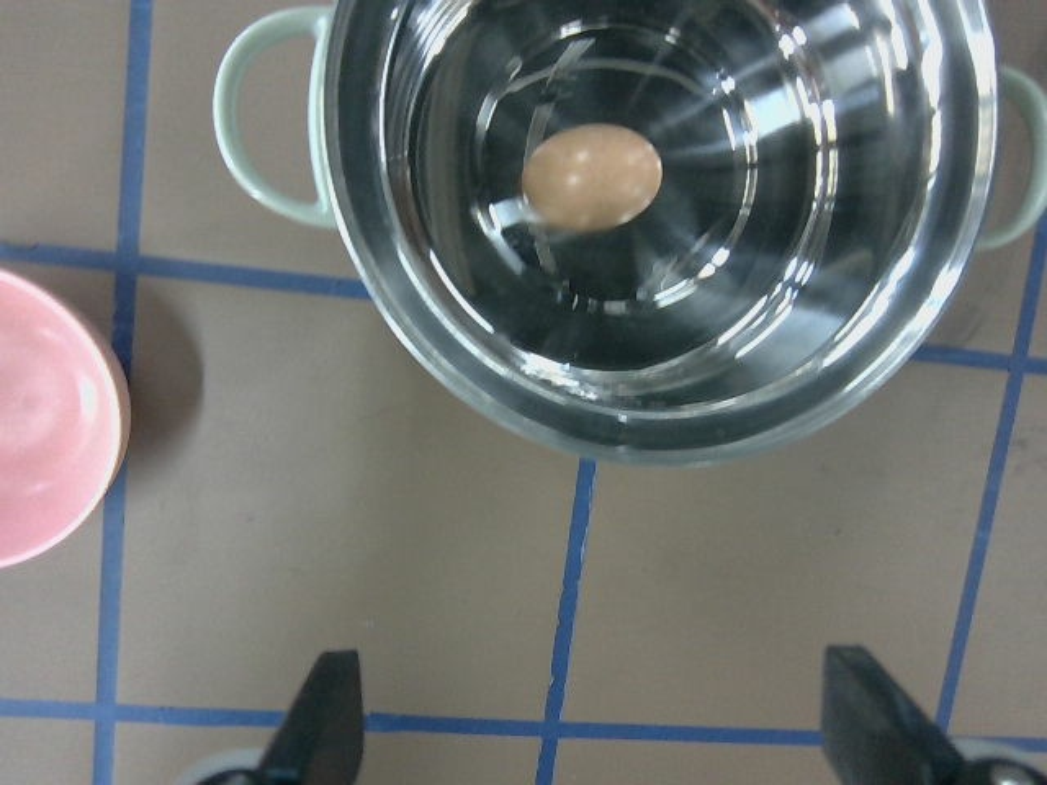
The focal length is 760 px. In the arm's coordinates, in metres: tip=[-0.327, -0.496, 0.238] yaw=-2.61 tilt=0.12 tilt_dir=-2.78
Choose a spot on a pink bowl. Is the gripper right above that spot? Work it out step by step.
Pink bowl: pixel (62, 385)
Spot straight below the gripper: (497, 451)
Gap right in the picture ≈ -0.199 m
Gap up in the picture ≈ 0.040 m
Picture right, in the arm's axes = (cos(yaw), sin(yaw)) = (cos(-2.61), sin(-2.61)) = (-0.862, -0.507)
Picture up, in the arm's axes = (-sin(yaw), cos(yaw)) = (0.507, -0.862)
Move = gap right × picture right + gap up × picture up = -0.199 × (-0.862, -0.507) + 0.040 × (0.507, -0.862) = (0.192, 0.066) m
Target = tip + move = (-0.327, -0.496) + (0.192, 0.066) = (-0.135, -0.430) m
Distance to move = √(0.192² + 0.066²) = 0.203 m
Lined up (within 0.02 m)? 0.203 ≥ 0.02, so no
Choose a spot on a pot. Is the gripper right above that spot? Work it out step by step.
Pot: pixel (710, 327)
Spot straight below the gripper: (497, 451)
Gap right in the picture ≈ 0.092 m
Gap up in the picture ≈ 0.064 m
Picture right, in the arm's axes = (cos(yaw), sin(yaw)) = (cos(-2.61), sin(-2.61)) = (-0.862, -0.507)
Picture up, in the arm's axes = (-sin(yaw), cos(yaw)) = (0.507, -0.862)
Move = gap right × picture right + gap up × picture up = 0.092 × (-0.862, -0.507) + 0.064 × (0.507, -0.862) = (-0.047, -0.102) m
Target = tip + move = (-0.327, -0.496) + (-0.047, -0.102) = (-0.374, -0.598) m
Distance to move = √((-0.047)² + (-0.102)²) = 0.112 m
Lined up (within 0.02 m)? 0.112 ≥ 0.02, so no
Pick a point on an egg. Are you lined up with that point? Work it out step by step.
Egg: pixel (594, 175)
Spot straight below the gripper: (497, 451)
Gap right in the picture ≈ 0.035 m
Gap up in the picture ≈ 0.126 m
Picture right, in the arm's axes = (cos(yaw), sin(yaw)) = (cos(-2.61), sin(-2.61)) = (-0.862, -0.507)
Picture up, in the arm's axes = (-sin(yaw), cos(yaw)) = (0.507, -0.862)
Move = gap right × picture right + gap up × picture up = 0.035 × (-0.862, -0.507) + 0.126 × (0.507, -0.862) = (0.034, -0.126) m
Target = tip + move = (-0.327, -0.496) + (0.034, -0.126) = (-0.293, -0.622) m
Distance to move = √(0.034² + (-0.126)²) = 0.131 m
Lined up (within 0.02 m)? 0.131 ≥ 0.02, so no
